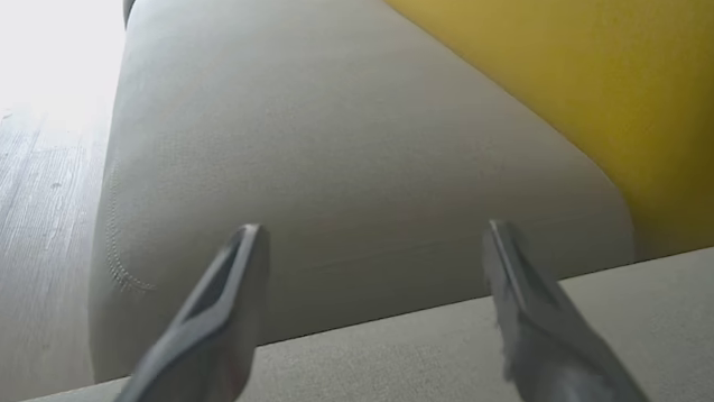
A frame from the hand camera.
Point to a yellow backrest, then give the depth in metres. Not visible? Then just say "unknown". Answer: column 663, row 12, 0.536 meters
How much distance separates the camera from point column 670, row 108? Answer: About 0.551 meters.
is the camera less than 0.4 meters away from point column 361, row 199 Answer: no
